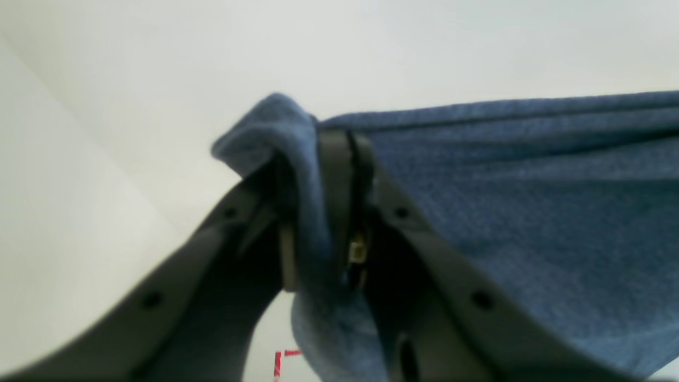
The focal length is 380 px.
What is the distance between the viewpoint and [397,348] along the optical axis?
8.5cm

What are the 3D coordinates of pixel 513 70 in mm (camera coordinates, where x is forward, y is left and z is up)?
(579, -263, 184)

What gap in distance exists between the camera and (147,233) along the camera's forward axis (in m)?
0.790

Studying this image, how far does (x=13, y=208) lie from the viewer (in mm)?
563

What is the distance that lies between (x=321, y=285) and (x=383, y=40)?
0.525 m

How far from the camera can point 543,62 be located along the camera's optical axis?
22.38 inches

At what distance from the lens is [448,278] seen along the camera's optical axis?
6.9 cm

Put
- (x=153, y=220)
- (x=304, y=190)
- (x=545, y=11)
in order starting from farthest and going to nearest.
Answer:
(x=153, y=220)
(x=545, y=11)
(x=304, y=190)

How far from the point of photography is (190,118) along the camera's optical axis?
0.671 m

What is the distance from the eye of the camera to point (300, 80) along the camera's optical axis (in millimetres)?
606

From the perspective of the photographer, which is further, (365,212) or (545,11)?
(545,11)

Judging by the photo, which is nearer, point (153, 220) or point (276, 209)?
point (276, 209)

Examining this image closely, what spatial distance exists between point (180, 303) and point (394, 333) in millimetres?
48

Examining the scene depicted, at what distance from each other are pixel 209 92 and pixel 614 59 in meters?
0.629

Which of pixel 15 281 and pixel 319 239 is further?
pixel 15 281

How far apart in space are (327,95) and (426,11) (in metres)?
0.195

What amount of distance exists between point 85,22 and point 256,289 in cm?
66.0

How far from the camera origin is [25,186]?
584mm

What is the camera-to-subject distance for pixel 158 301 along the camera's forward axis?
6.3 centimetres

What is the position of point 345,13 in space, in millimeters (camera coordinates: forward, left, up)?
(535, -7, 256)

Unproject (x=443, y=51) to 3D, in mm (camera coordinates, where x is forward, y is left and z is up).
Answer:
(563, -155, 209)

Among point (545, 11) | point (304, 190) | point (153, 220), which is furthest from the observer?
point (153, 220)

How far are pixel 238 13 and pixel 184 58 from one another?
0.407 feet
